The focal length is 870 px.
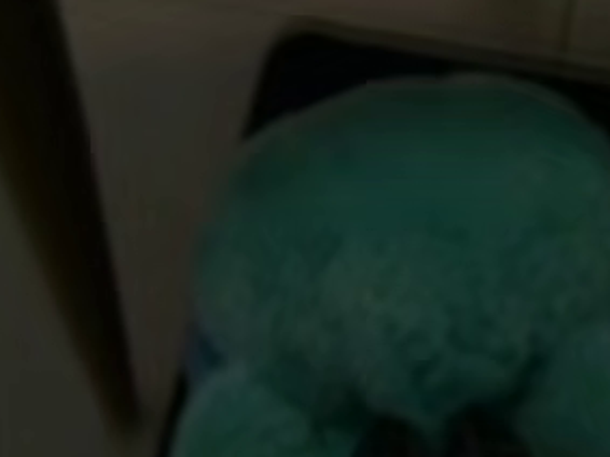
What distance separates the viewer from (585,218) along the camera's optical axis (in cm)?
11.4

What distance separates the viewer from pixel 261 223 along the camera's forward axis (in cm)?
12.3

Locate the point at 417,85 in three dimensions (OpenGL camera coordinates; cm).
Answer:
(1.9, 2.3, -14.3)

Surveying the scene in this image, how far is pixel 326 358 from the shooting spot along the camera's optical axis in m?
0.11

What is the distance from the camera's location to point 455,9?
0.89 metres

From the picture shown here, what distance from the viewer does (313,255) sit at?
114mm

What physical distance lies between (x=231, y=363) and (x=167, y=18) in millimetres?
833

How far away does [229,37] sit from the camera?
35.27 inches

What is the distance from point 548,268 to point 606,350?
1.3 centimetres

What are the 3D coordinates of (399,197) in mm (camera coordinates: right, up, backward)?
(13, 4, -116)

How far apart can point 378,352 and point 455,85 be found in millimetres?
55

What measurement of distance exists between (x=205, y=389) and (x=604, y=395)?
0.06 m

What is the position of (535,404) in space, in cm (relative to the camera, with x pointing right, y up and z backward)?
(3.0, -2.2, -10.6)

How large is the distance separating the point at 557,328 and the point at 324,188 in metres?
0.04

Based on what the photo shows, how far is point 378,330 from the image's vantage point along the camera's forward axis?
0.10 m

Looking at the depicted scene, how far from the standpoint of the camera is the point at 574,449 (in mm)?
104

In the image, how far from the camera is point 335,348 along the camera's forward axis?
0.11 m
